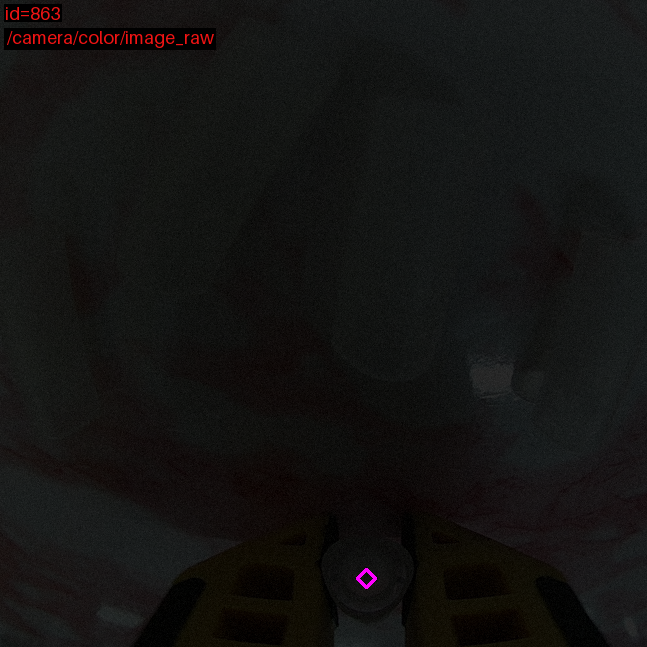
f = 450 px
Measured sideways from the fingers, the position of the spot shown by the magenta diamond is 0.004 m right.
